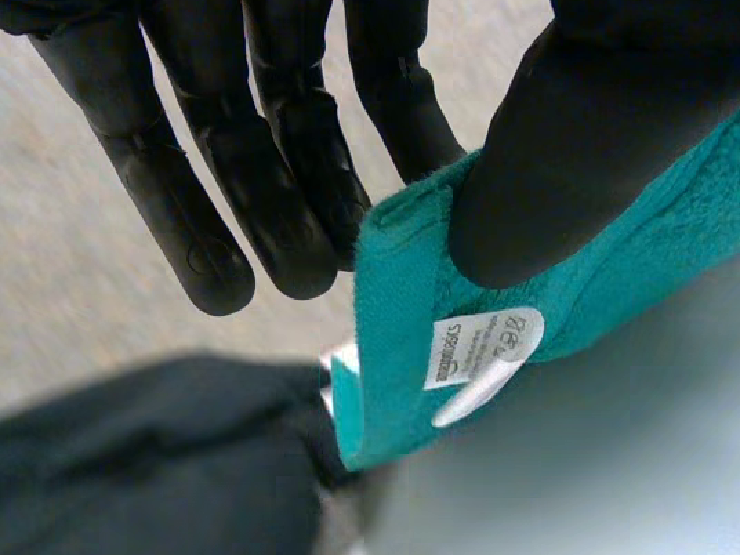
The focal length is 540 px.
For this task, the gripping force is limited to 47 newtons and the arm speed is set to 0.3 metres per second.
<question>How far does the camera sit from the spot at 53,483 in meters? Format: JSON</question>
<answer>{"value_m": 0.366}</answer>
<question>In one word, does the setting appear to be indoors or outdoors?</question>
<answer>Indoors</answer>
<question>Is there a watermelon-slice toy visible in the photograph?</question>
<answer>No, there is none.</answer>
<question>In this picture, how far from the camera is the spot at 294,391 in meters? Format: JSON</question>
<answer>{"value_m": 0.422}</answer>
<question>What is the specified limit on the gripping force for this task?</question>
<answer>The gripping force is limited to 47 newtons.</answer>
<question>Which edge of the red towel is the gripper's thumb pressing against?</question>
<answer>The towel is teal, not red.</answer>
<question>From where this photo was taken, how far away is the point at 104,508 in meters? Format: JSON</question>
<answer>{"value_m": 0.350}</answer>
